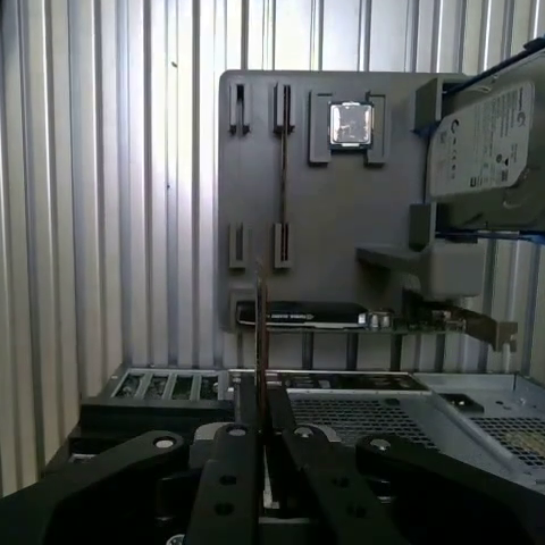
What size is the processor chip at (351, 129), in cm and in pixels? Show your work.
Real size ≈ 3.5 cm
Opposite edges: (351, 102), (351, 148)
Apparent size = 148 − 102 = 46 px
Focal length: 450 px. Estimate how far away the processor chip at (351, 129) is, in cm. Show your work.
Distance from the camera = focal length × real size ÷ apparent size = 450 × 3.5 ÷ 46 = 34.2 cm
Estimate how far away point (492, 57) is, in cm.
36.6
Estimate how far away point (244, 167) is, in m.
0.36
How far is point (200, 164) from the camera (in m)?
0.37
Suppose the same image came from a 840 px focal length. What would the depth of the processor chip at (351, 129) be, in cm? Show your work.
Distance from the camera = focal length × real size ÷ apparent size = 840 × 3.5 ÷ 46 = 63.9 cm
